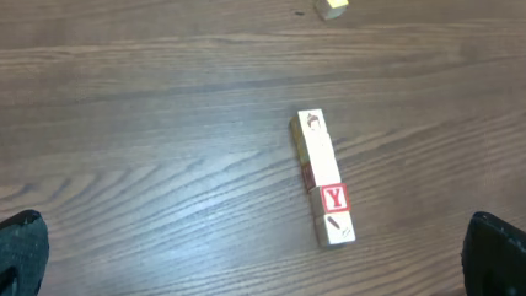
Quick check: width of the pale block at (334, 227) (metres)? Just the number. 0.040
please estimate depth for the pale block at (334, 227)
Measure in metres. Just the number. 0.419
